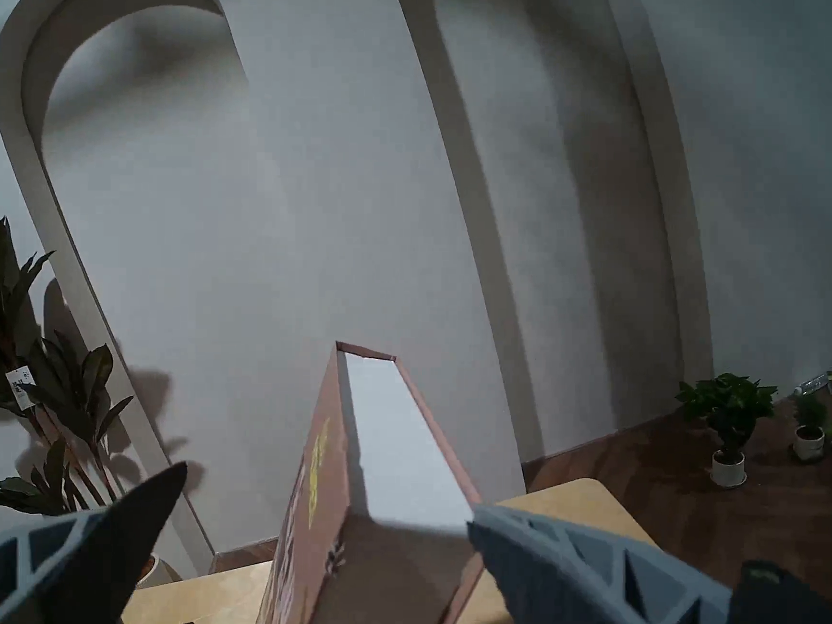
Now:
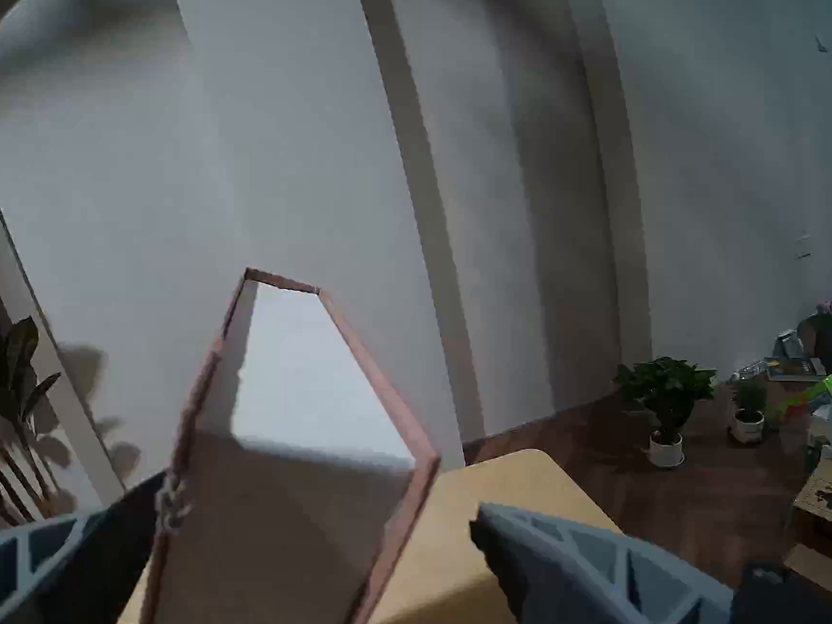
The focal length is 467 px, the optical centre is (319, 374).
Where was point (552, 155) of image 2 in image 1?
[606, 172]
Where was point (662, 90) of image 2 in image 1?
[713, 104]
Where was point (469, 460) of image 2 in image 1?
[528, 484]
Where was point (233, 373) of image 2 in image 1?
[357, 463]
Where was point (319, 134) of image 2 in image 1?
[374, 165]
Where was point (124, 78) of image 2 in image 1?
[186, 118]
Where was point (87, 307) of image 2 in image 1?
[156, 334]
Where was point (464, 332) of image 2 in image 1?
[522, 352]
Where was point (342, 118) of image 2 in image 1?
[395, 149]
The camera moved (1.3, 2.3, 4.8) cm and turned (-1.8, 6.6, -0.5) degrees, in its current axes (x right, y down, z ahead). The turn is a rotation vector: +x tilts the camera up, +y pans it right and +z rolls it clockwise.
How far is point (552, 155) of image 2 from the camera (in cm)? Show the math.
Match in image 1: (606, 172)
Lens distortion: too large to triangulate
Depth by eye ≈ 155.3 cm
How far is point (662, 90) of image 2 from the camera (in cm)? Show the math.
Match in image 1: (713, 104)
Lens distortion: too large to triangulate
Depth by eye ≈ 132.0 cm
